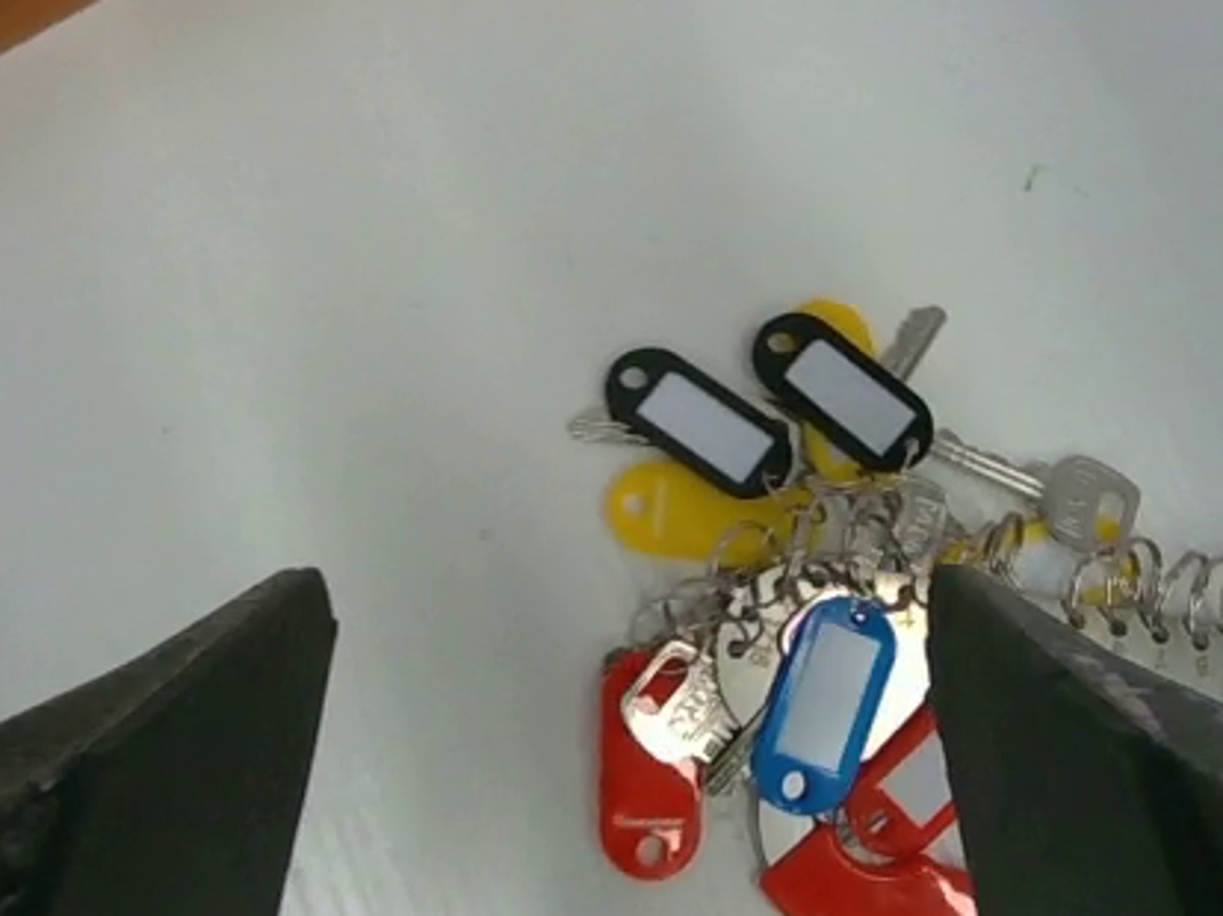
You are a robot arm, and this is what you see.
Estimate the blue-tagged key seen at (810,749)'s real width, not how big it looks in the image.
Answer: It measures about 22 millimeters.
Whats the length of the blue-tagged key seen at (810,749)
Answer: I make the blue-tagged key seen at (810,749) about 48 millimeters.
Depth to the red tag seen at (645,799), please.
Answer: Maybe 244 millimeters.
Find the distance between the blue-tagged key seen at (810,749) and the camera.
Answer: The camera is 246 millimeters from the blue-tagged key seen at (810,749).
